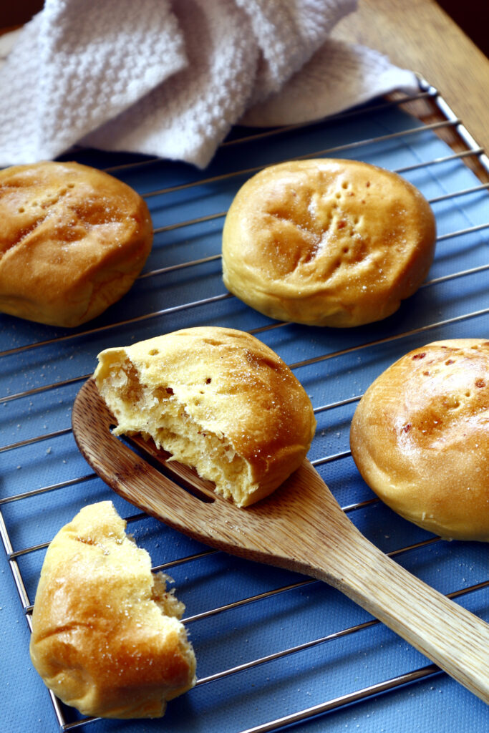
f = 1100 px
Longest visible extent of the bread roll at <213, 405>?

Approximately 2.8 inches.

How far does the slotted wooden spoon head at <202, 502> lie from the point of view of this shot?

Approximately 13.4 inches.

